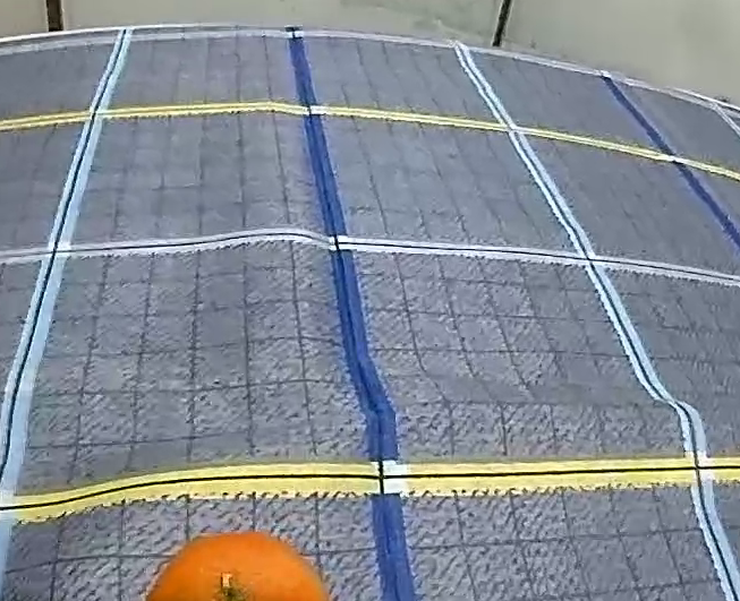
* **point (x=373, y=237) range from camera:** 263 millimeters.
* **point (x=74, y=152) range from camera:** 287 millimeters.
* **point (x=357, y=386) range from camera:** 205 millimeters.
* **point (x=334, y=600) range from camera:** 153 millimeters.
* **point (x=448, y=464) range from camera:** 188 millimeters.
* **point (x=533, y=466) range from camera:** 193 millimeters.
